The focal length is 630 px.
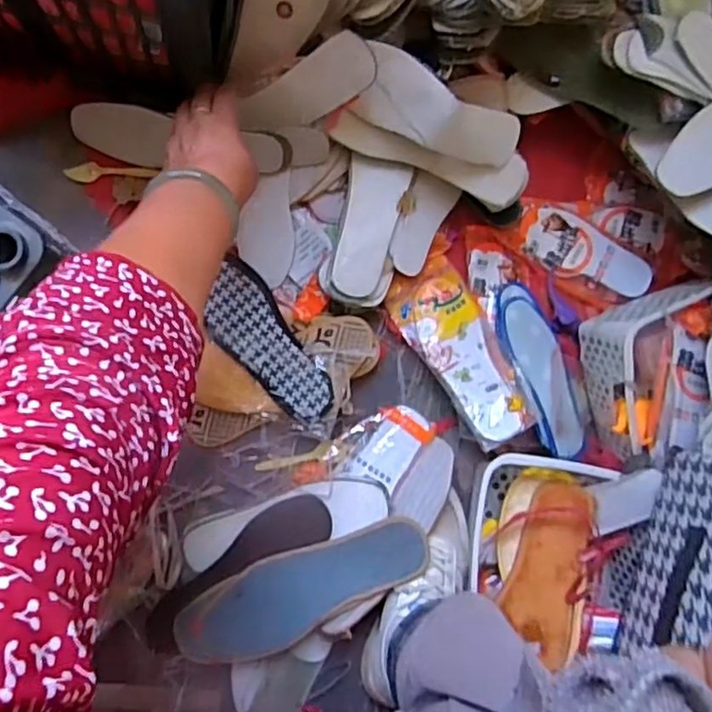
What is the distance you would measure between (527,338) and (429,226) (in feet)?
0.560

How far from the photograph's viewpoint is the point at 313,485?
0.699 metres

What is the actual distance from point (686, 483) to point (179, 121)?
56.0cm

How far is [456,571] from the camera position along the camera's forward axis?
692 millimetres

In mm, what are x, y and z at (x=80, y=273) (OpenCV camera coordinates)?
(-139, -41, 302)

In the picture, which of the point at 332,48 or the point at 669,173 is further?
the point at 669,173

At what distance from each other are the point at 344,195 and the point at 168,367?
1.382 ft

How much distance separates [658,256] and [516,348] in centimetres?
22.7

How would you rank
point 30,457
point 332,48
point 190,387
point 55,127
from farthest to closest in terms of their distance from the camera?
point 55,127 → point 332,48 → point 190,387 → point 30,457

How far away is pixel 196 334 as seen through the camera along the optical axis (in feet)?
1.117

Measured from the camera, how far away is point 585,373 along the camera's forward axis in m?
0.768

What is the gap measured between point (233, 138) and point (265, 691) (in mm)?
573

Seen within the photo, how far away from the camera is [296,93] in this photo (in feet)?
1.924

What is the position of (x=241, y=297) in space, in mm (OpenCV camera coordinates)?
(-125, -64, 662)

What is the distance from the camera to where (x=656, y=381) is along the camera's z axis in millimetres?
705

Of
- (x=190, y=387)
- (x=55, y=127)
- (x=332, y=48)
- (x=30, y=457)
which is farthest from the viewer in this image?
(x=55, y=127)

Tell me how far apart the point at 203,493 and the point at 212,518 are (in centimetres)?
2.9

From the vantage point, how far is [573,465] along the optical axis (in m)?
0.691

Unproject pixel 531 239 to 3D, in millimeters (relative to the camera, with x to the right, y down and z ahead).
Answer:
(205, -141, 768)

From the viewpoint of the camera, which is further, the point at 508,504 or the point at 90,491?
the point at 508,504

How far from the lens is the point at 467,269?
74.0 centimetres

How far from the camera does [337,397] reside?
679 mm

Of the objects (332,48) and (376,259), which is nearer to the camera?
(332,48)
